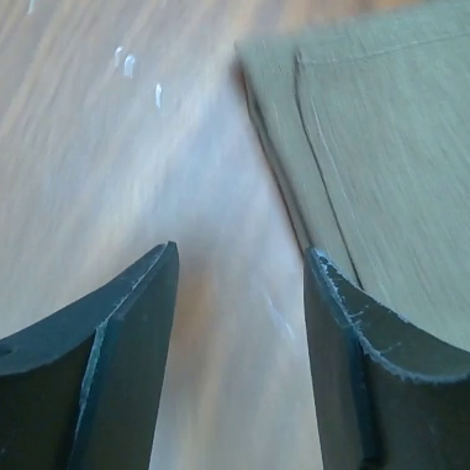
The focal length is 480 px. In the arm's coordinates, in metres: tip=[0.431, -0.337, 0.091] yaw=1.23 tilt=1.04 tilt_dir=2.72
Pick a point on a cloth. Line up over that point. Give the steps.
Cloth: pixel (457, 140)
Spot straight below the gripper: (221, 262)
Error right in the image ~ 0.124 m
Error up in the image ~ 0.065 m
Image right, in the arm's axes = (cos(yaw), sin(yaw)) = (cos(1.23), sin(1.23)) = (0.334, 0.942)
Image up, in the arm's axes = (-sin(yaw), cos(yaw)) = (-0.942, 0.334)
Move = error right * image right + error up * image up = 0.124 * (0.334, 0.942) + 0.065 * (-0.942, 0.334) = (-0.020, 0.139) m
Target = tip + move = (0.431, -0.337) + (-0.020, 0.139) = (0.411, -0.198) m
Length of the move = sqrt((-0.020)**2 + 0.139**2) = 0.140 m
Lined up before the move (within 0.02 m)? 0.140 >= 0.02, so no
